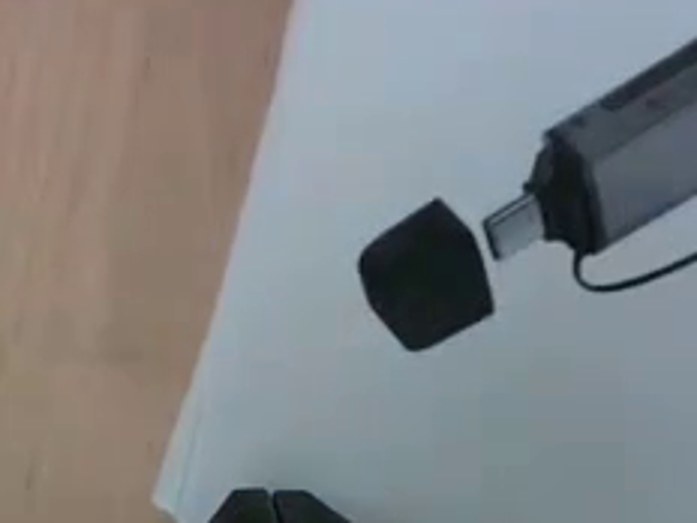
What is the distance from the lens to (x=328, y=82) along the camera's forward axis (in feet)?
0.374

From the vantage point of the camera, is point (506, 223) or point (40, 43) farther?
point (40, 43)

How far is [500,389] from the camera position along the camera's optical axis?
0.349 ft

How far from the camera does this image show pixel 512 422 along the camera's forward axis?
106 mm

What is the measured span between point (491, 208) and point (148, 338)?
0.045 metres

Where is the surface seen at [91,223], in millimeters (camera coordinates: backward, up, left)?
(-125, 5, 34)

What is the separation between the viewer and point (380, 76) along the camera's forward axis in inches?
4.45

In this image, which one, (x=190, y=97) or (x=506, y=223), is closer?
(x=506, y=223)

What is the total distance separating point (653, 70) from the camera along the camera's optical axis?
10.8cm

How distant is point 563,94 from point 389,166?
1.9 centimetres

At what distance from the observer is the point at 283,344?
110 mm

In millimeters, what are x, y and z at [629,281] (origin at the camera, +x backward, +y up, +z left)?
(-106, -2, -28)

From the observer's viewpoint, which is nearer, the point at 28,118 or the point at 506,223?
the point at 506,223

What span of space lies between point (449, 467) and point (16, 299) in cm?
6.0

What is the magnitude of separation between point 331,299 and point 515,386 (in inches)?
0.84

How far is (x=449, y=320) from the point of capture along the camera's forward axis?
108mm

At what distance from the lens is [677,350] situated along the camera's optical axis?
10.6cm

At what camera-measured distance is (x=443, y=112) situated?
111 mm

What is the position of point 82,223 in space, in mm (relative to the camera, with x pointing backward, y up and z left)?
(-125, 5, 35)

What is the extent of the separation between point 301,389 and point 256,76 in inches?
1.69
